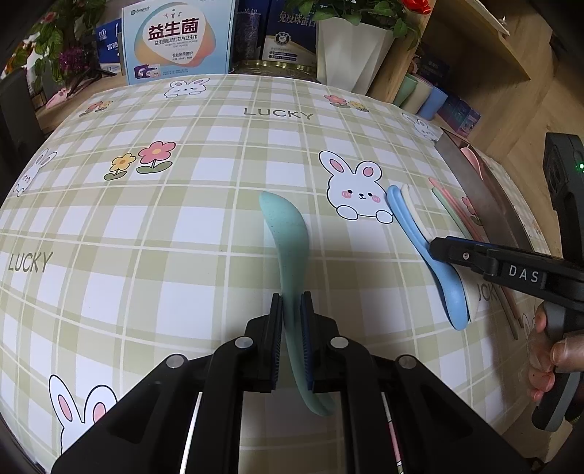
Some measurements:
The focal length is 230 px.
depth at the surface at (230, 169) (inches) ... 7.4
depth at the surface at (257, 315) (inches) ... 5.1
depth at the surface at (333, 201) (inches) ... 7.4
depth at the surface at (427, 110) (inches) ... 18.3
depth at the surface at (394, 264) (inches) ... 6.5
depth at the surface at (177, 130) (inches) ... 8.3
